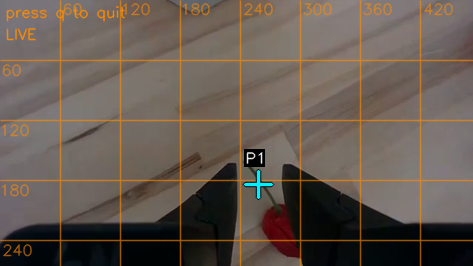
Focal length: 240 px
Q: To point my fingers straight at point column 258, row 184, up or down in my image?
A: down
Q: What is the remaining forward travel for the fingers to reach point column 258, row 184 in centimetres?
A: 2.7 centimeters
